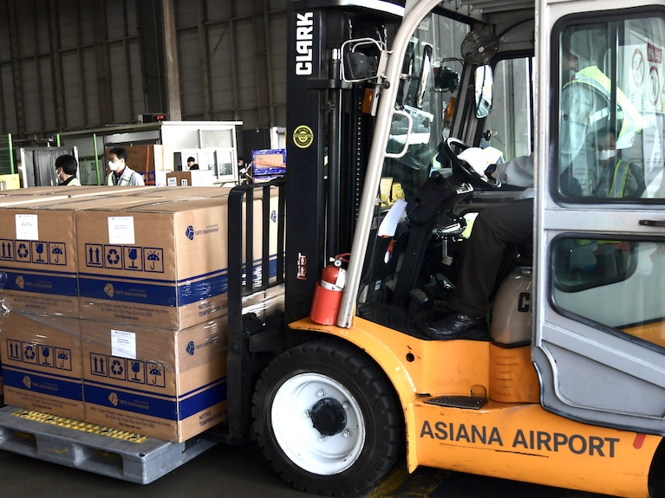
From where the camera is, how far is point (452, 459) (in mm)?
3518

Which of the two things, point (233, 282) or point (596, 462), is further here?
point (233, 282)

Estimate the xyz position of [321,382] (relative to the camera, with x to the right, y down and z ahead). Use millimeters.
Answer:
(-54, 635, 3792)

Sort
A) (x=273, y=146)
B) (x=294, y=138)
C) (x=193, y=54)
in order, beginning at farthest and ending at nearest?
(x=193, y=54)
(x=273, y=146)
(x=294, y=138)

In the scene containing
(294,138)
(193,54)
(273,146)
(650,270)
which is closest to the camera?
(650,270)

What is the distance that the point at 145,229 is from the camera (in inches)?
153

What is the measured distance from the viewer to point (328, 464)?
385 cm

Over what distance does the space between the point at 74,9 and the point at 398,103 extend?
94.4 ft

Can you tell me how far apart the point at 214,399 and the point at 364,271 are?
1.09 meters

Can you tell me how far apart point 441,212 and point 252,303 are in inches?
45.6

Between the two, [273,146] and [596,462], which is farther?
[273,146]

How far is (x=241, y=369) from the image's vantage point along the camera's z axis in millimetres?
4009

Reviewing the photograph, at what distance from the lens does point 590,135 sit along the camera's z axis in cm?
314

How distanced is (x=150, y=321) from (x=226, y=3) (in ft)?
78.5

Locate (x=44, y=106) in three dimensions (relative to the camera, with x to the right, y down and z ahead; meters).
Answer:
(-11.17, -5.54, 31.02)

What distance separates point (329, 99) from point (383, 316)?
3.38 ft

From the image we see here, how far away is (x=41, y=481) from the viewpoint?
4.15 metres

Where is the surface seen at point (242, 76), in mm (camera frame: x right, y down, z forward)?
(-2946, -5606, 26320)

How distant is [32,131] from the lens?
3159 centimetres

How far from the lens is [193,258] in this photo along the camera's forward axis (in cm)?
392

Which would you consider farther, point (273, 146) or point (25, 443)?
point (273, 146)

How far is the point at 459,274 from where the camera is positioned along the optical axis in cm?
358

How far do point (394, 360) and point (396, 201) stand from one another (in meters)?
0.77
